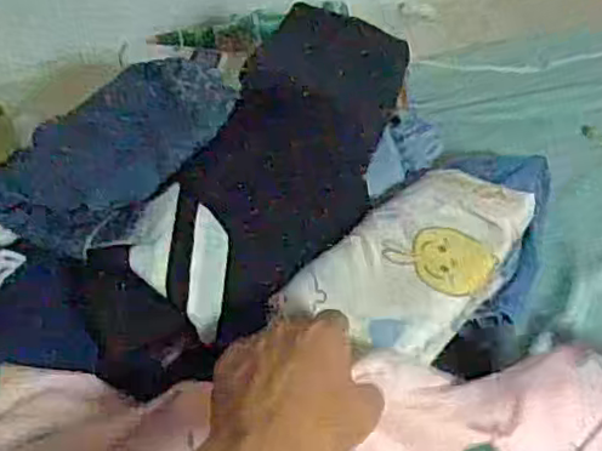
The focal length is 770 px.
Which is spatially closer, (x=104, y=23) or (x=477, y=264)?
(x=477, y=264)

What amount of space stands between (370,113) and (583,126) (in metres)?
0.329

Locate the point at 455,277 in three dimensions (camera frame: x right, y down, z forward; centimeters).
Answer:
(11.7, 3.9, 58.1)

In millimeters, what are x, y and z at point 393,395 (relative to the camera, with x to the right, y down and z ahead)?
(58, 106, 480)

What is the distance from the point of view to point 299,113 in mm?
672

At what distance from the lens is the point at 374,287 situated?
1.857ft

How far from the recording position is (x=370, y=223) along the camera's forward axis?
1.987ft

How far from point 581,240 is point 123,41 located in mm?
644

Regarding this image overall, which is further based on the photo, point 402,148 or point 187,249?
point 402,148

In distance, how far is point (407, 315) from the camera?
1.822 feet

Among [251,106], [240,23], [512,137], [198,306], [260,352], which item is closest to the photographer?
[260,352]

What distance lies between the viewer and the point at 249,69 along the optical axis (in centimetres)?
66.8

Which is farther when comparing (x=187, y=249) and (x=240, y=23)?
(x=240, y=23)

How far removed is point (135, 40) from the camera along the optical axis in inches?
41.71

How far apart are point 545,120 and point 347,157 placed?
1.127 ft

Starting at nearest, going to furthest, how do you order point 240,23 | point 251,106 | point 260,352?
point 260,352, point 251,106, point 240,23

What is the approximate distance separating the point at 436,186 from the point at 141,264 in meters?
0.254

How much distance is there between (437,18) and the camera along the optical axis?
43.46 inches

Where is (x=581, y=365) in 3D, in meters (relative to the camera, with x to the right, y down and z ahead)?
(0.203, 0.101, 0.555)

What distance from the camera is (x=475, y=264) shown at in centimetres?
59.0

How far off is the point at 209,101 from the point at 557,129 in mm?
457

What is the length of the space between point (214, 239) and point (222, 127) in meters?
0.126

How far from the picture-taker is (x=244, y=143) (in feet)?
2.079
